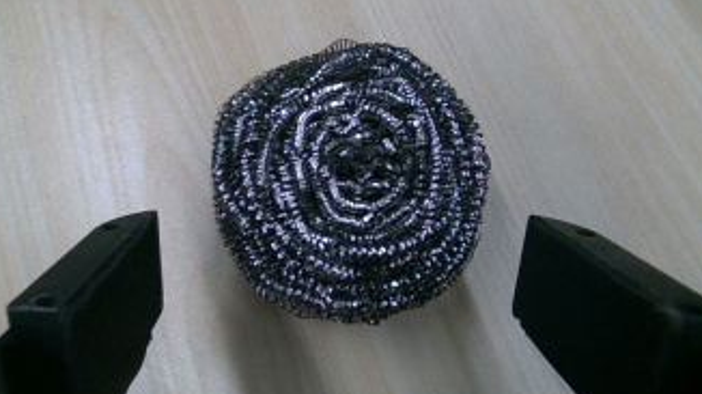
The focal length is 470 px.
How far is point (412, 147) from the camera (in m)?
0.09
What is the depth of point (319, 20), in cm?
13.6
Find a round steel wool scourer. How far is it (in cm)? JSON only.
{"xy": [352, 160], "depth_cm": 8.9}
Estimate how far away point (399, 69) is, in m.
0.10
